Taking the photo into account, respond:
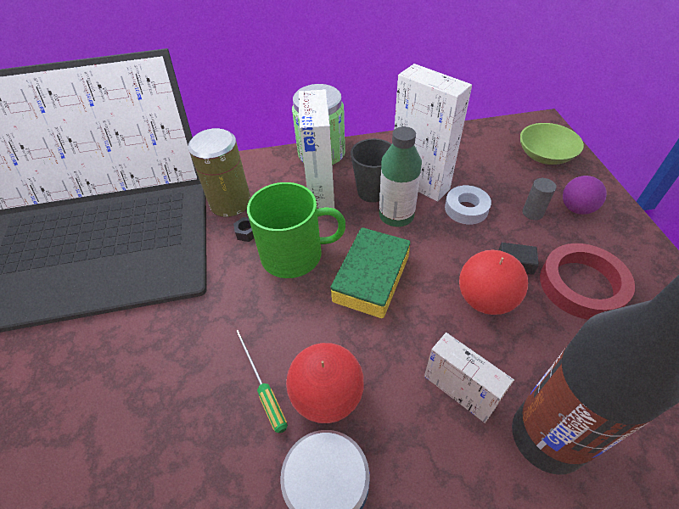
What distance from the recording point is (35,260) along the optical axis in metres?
0.626

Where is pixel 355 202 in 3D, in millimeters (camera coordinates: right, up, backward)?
(25, 83, -697)

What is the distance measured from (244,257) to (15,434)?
0.330 m

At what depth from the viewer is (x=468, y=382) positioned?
0.445 m

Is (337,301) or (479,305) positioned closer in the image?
(479,305)

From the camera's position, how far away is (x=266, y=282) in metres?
0.603

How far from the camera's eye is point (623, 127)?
7.064 ft

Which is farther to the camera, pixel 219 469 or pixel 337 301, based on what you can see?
pixel 337 301

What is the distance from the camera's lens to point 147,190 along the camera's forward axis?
0.710m

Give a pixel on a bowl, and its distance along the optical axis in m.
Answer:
[551,143], 0.766 m

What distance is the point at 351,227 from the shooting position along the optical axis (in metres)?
0.663

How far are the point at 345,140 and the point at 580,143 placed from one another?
1.296 ft

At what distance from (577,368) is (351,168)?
1.664ft

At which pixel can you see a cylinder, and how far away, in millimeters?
(539, 198), 628 millimeters

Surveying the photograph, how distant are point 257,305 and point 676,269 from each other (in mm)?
567

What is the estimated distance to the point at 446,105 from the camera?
1.872ft

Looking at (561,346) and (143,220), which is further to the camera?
(143,220)

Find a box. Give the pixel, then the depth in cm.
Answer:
(317,146), 58.8 cm

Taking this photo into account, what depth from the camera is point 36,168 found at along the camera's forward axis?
664 millimetres

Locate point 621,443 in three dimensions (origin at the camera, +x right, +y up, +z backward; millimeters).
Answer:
(294, -196, -456)
